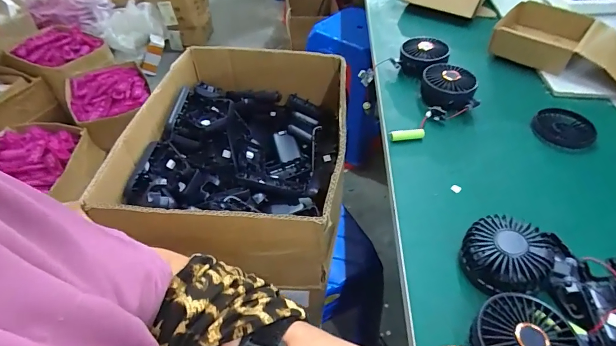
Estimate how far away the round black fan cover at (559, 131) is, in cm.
57.0
